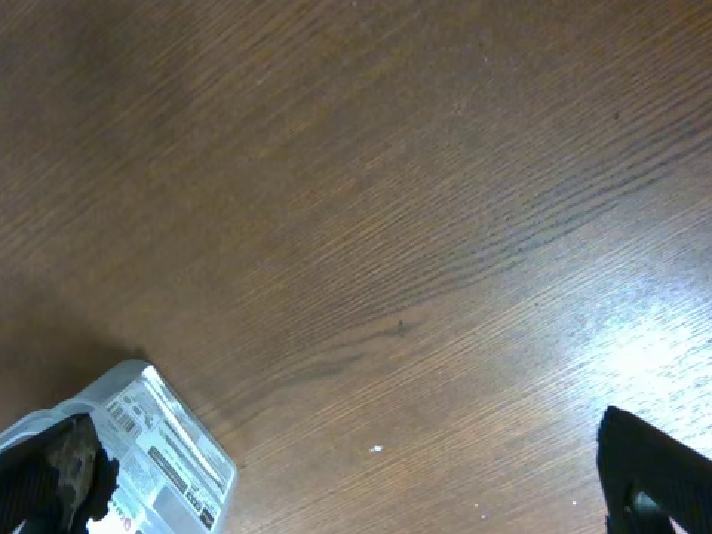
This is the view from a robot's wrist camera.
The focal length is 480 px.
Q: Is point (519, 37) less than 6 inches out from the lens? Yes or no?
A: No.
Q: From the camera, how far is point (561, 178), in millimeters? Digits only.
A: 275
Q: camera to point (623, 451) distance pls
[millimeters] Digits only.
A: 84
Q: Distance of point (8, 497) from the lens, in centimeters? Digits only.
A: 6.3
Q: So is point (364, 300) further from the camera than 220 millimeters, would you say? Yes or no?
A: Yes.
